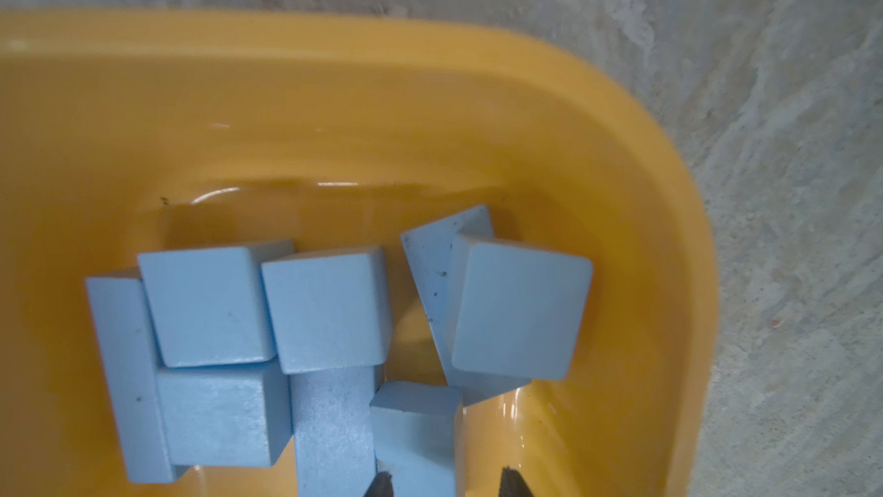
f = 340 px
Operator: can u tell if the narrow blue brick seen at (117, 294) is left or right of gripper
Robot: left
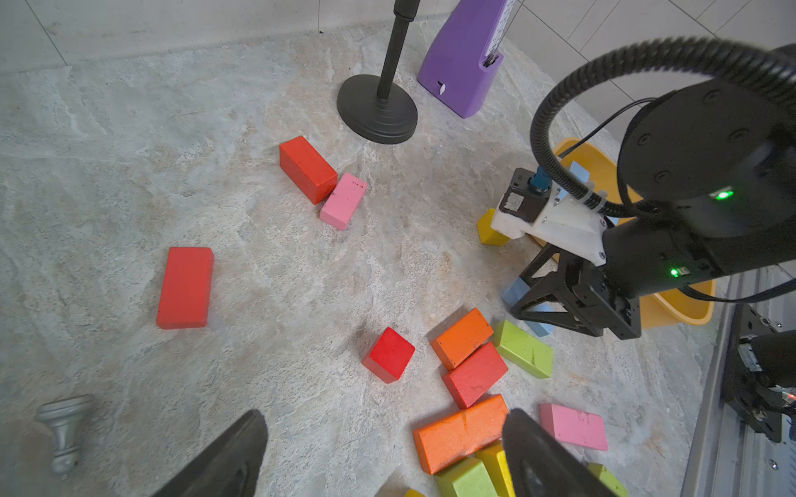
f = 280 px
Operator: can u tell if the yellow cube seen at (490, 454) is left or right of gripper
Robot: right
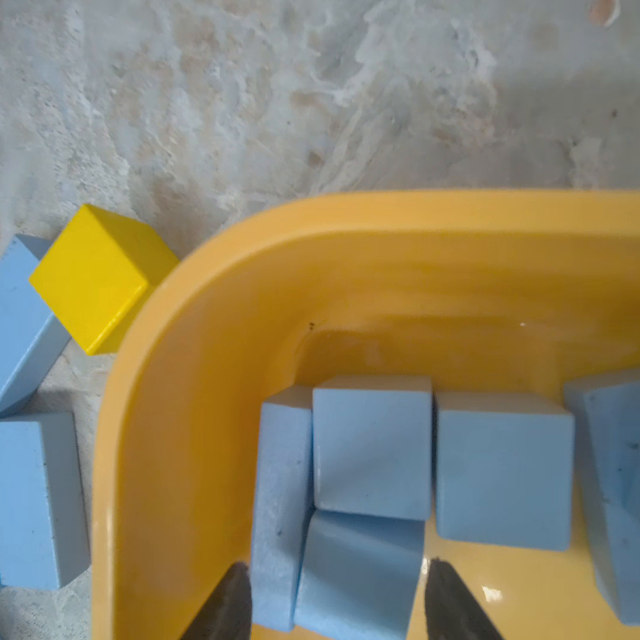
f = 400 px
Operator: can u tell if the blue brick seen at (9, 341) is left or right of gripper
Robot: left
